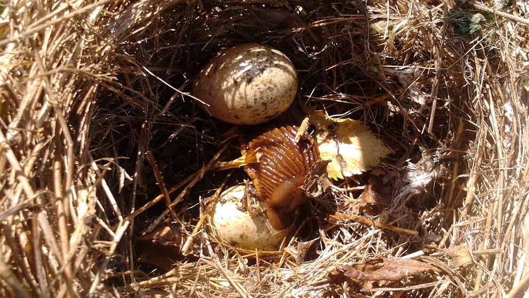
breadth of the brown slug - 2 centimeters.
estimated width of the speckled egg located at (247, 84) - 2 centimeters.
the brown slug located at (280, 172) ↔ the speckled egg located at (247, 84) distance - 3 centimeters.
